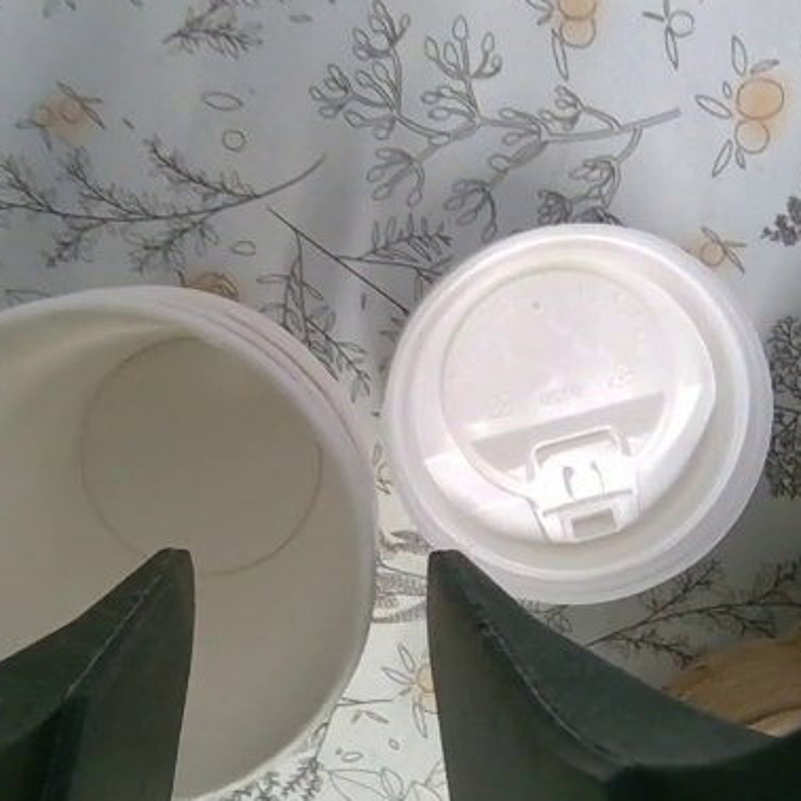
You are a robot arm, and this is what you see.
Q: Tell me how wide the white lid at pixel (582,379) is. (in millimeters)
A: 97mm
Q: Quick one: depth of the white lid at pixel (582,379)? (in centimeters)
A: 22.9cm
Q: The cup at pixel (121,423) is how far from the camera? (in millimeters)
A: 225mm
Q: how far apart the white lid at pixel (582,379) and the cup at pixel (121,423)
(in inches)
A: 4.6in
